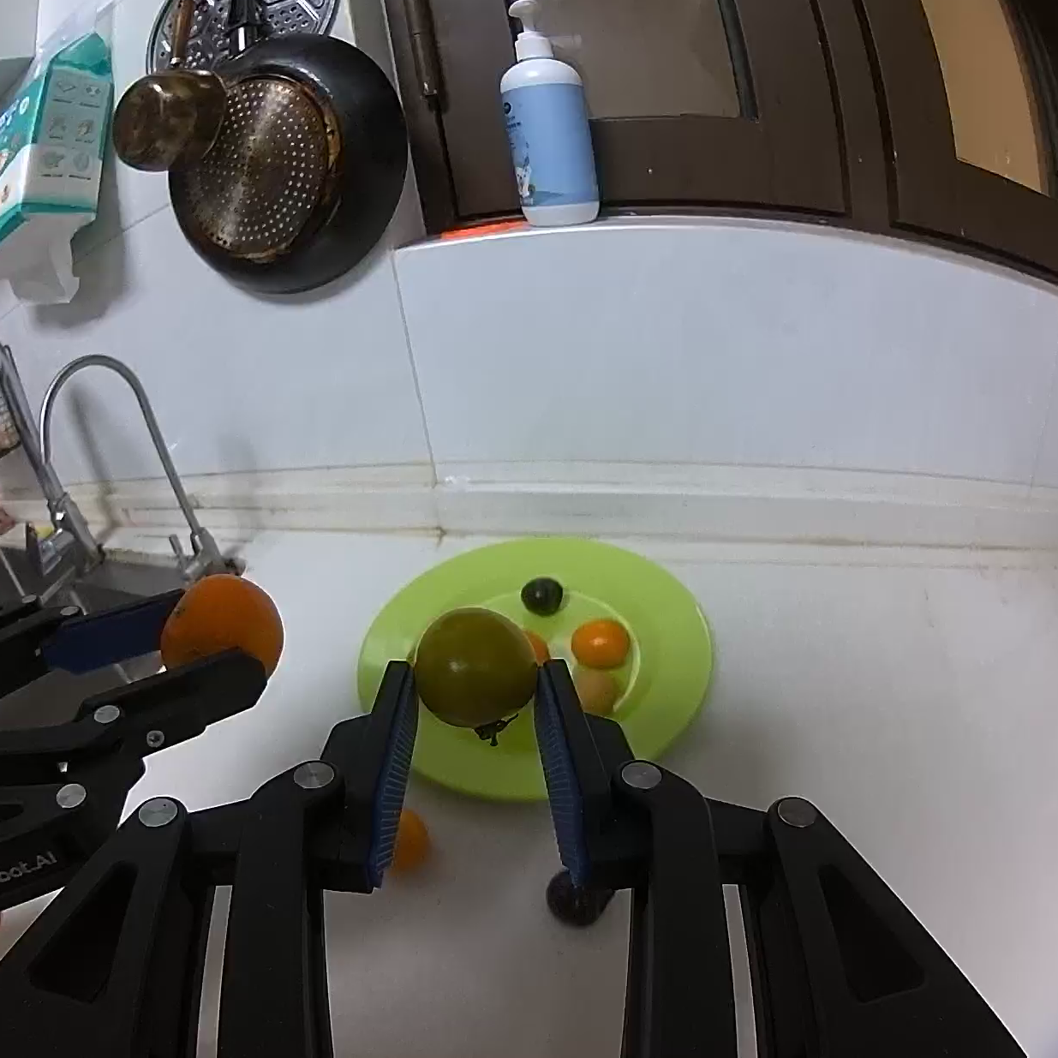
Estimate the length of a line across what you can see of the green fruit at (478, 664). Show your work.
True size ≈ 2.7 cm
Edge pixels: (447, 724), (504, 615)
Size in pixels = √((504 − 447)² + (724 − 615)²) = 123 px
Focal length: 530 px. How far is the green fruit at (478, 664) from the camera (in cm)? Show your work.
Distance = focal length × true size / size in pixels = 530 × 2.7 / 123 = 11.6 cm
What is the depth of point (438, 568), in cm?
39.3
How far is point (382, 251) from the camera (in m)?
0.356
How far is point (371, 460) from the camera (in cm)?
47.0
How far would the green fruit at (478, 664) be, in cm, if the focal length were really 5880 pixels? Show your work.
Distance = focal length × true size / size in pixels = 5880 × 2.7 / 123 = 129.1 cm
